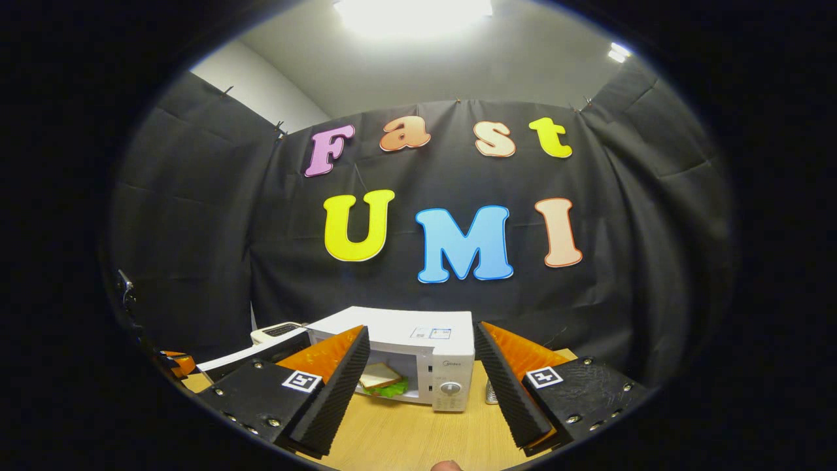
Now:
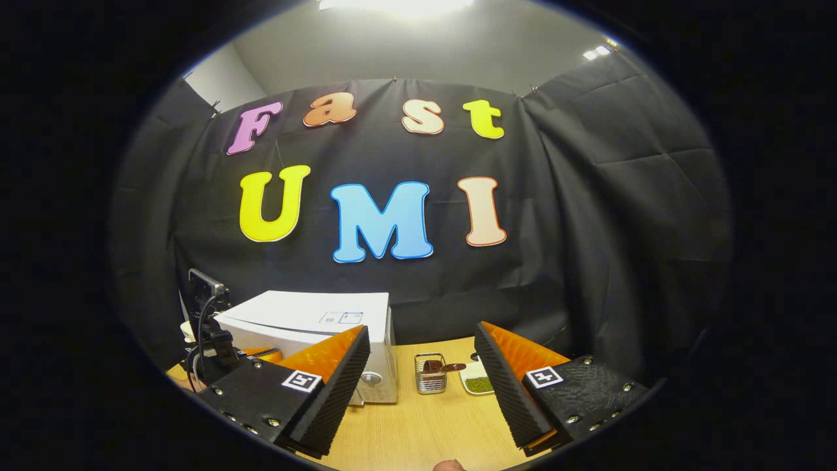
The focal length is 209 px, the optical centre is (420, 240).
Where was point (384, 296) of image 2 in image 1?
[468, 314]
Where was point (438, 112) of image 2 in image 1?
[507, 134]
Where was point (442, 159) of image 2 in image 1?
[518, 182]
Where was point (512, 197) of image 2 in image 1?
[586, 216]
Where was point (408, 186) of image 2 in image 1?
[489, 210]
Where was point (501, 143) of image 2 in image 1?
[571, 162]
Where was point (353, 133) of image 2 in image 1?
[430, 157]
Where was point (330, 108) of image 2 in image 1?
[404, 133]
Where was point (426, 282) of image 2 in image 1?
[506, 302]
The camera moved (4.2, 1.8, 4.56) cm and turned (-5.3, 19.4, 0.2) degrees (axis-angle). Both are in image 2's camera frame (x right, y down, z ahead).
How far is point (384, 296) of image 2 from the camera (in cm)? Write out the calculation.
In image 1: (468, 314)
Lens distortion: too large to triangulate
Estimated depth ≈ 56.3 cm
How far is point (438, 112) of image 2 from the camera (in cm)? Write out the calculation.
In image 1: (507, 134)
Lens distortion: too large to triangulate
Estimated depth ≈ 76.4 cm
